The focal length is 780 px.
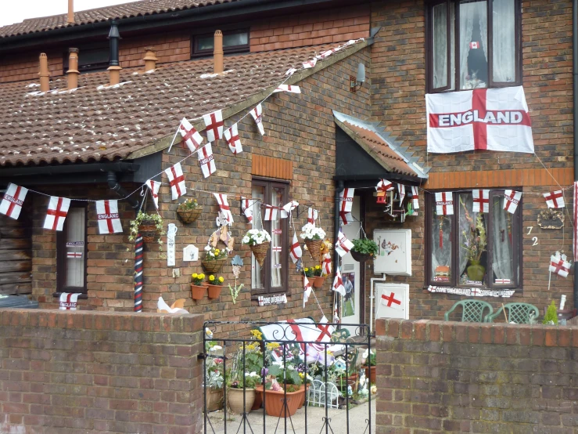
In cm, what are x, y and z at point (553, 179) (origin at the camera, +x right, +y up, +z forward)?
(399, 56, 1172)

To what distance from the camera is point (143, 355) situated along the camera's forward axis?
20.2 feet

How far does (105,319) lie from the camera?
20.6 ft

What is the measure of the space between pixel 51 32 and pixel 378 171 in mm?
7571

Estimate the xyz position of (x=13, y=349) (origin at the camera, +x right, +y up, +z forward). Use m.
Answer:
(-2.34, -1.13, 6.59)

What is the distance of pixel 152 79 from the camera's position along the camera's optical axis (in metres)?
12.3

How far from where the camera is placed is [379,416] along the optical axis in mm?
5805

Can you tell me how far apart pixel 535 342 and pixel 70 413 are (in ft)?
12.2

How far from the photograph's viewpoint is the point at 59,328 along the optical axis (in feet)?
21.1

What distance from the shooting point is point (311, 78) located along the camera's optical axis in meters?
11.2

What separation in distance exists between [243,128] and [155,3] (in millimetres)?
7099

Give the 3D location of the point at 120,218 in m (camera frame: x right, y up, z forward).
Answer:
(-1.89, -0.01, 8.70)

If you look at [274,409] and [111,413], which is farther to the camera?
[274,409]

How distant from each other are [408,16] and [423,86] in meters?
1.19

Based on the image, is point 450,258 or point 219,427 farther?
point 450,258

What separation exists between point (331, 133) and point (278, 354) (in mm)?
3975

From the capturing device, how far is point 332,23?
13078 millimetres

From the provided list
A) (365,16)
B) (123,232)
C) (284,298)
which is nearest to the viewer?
(123,232)

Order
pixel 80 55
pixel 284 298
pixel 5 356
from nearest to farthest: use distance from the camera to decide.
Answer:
pixel 5 356 → pixel 284 298 → pixel 80 55

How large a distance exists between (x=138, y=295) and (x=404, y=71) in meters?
6.46

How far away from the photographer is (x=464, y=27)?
12.4m

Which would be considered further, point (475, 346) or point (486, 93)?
point (486, 93)

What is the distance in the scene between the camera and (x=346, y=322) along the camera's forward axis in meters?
12.2
